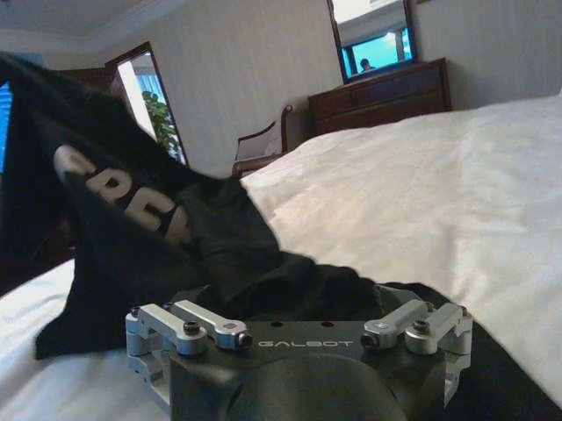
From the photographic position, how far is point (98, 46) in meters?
4.510

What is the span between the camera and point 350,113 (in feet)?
9.619

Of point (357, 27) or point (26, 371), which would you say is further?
point (357, 27)

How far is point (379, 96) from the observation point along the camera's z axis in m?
2.776

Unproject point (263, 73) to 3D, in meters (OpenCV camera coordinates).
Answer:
(-0.140, -1.486, 3.630)

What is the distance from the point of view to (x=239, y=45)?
363.8cm

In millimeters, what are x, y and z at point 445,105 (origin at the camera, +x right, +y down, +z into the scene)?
(1277, -818, 2587)

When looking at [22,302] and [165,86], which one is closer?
[22,302]

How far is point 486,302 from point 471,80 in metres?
3.204

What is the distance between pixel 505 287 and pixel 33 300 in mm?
583

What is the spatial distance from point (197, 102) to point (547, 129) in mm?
3978

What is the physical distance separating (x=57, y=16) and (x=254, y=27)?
215.4cm

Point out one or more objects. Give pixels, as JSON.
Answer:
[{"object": "shirt", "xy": [159, 228]}]

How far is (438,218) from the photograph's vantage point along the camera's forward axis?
1.371 feet

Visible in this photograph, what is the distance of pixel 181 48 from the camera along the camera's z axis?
396.3 cm

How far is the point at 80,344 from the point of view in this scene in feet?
1.034

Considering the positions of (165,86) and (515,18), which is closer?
(515,18)

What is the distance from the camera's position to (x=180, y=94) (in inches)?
165.04
